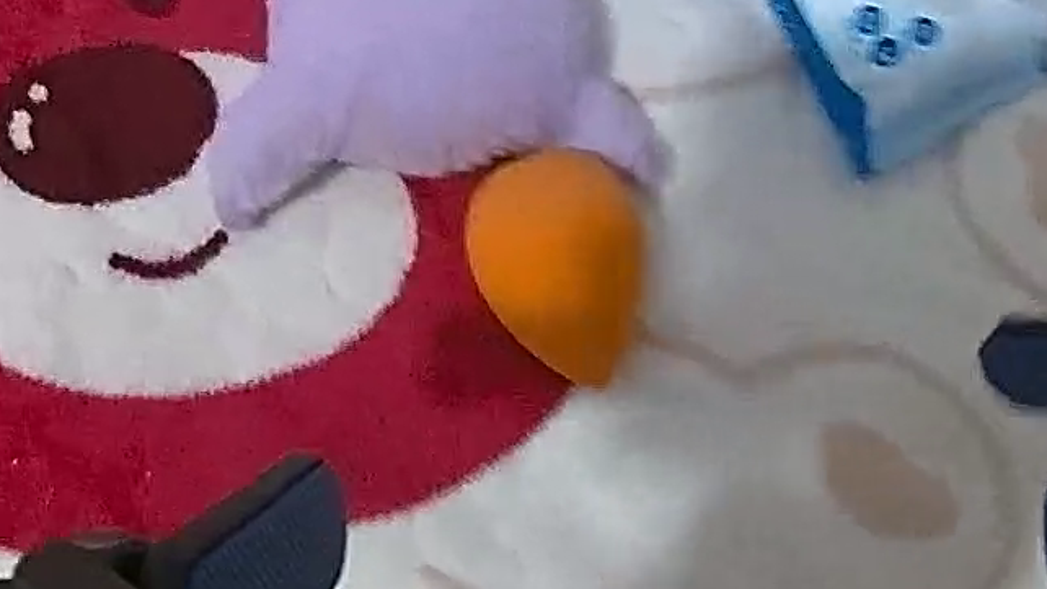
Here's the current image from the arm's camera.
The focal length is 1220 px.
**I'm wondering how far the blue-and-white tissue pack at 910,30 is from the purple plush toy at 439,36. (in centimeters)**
Around 13.2 cm, point to point.

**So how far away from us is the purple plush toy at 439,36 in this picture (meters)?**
The depth is 0.264 m.

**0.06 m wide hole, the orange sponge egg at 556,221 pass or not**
yep

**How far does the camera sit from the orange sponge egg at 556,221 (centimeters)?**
26.9 cm or so.

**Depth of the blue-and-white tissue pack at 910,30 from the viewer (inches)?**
The camera is 12.9 in from the blue-and-white tissue pack at 910,30.

